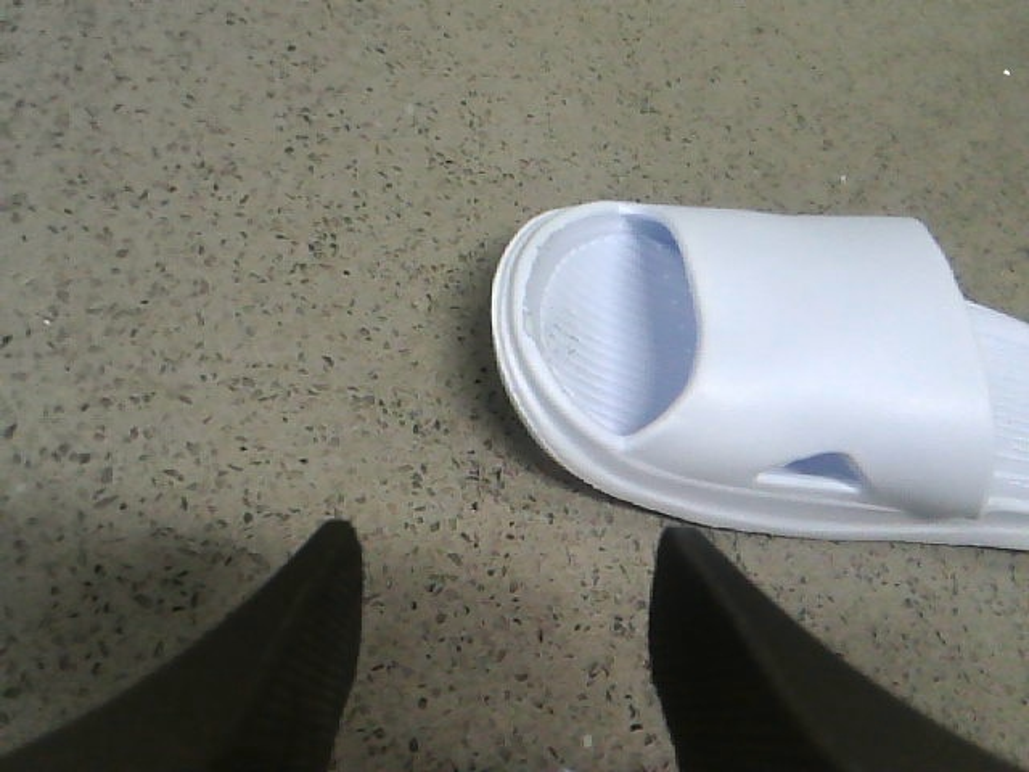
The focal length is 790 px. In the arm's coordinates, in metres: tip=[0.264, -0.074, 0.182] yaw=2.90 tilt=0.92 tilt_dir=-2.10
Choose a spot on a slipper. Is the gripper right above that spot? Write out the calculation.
Slipper: at (748, 370)
Going straight down, the gripper lands at: (386, 653)
Offset right in the image ≈ 0.074 m
Offset up in the image ≈ 0.065 m
Image right, in the arm's axes = (cos(yaw), sin(yaw)) = (cos(2.90), sin(2.90)) = (-0.971, 0.239)
Image up, in the arm's axes = (-sin(yaw), cos(yaw)) = (-0.239, -0.971)
Move = offset right · image right + offset up · image up = 0.074 · (-0.971, 0.239) + 0.065 · (-0.239, -0.971) = (-0.087, -0.045) m
Target = tip + move = (0.264, -0.074) + (-0.087, -0.045) = (0.177, -0.119) m
Distance to move = √((-0.087)² + (-0.045)²) = 0.098 m
Lined up (within 0.02 m)? 0.098 ≥ 0.02, so no
